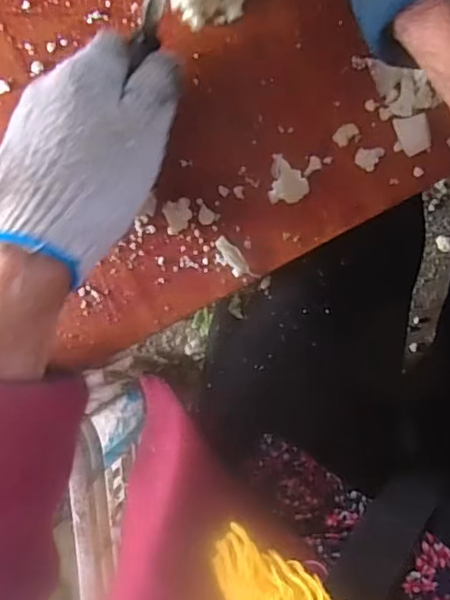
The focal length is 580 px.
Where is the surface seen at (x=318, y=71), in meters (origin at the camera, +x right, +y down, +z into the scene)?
(0.052, -0.125, 0.318)

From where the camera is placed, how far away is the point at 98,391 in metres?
0.580

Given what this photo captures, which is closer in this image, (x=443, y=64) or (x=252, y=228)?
(x=443, y=64)

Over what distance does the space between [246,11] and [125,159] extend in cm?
12.6

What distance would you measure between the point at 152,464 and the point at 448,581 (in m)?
0.200

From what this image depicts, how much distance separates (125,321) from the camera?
1.140ft

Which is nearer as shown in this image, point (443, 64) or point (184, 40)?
point (443, 64)

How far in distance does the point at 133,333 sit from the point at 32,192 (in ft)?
0.387

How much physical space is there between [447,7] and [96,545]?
438 millimetres

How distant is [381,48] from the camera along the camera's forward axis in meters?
0.271

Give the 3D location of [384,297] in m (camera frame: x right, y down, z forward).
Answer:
(0.110, -0.002, 0.399)

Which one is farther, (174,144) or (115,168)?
(174,144)

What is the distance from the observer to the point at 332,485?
323mm

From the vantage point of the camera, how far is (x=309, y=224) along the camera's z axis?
324 mm

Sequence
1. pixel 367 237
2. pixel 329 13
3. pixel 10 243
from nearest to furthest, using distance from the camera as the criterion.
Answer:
pixel 10 243, pixel 329 13, pixel 367 237

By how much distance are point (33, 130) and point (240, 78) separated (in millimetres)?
122

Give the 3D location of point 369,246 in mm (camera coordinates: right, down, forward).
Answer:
(100, -37, 402)

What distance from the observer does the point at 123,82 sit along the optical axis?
280 millimetres

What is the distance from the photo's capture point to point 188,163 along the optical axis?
1.095 ft

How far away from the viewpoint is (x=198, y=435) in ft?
1.167

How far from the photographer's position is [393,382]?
38.5 cm

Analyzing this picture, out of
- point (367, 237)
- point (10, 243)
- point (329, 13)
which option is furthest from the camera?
point (367, 237)

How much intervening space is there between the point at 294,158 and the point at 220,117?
0.159ft
